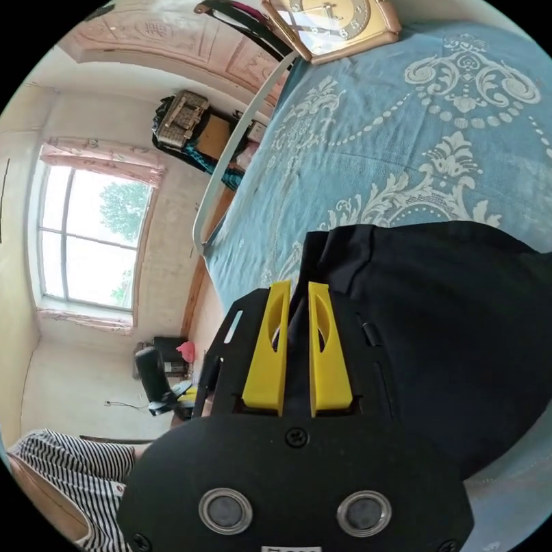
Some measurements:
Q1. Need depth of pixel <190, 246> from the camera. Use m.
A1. 2.956 meters.

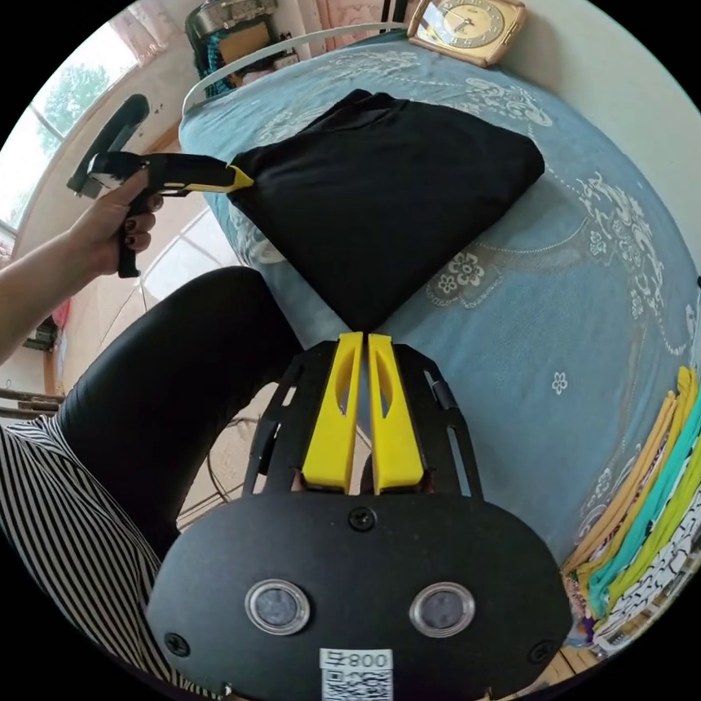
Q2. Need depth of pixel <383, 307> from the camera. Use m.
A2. 0.220 meters.

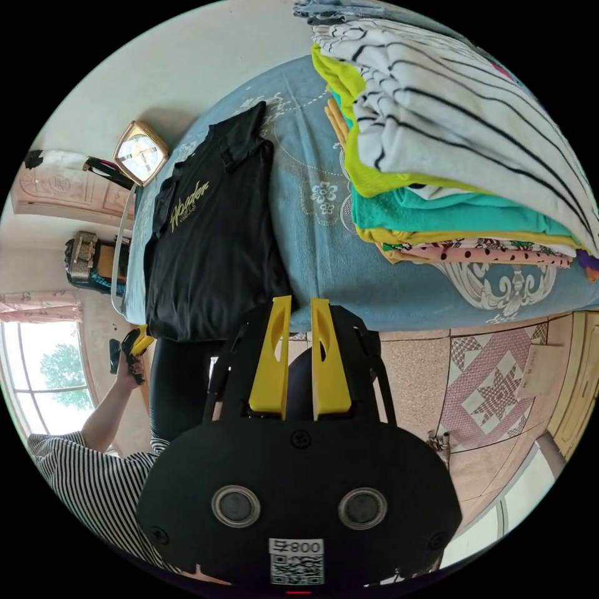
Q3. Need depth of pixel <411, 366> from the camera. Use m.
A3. 0.695 meters.

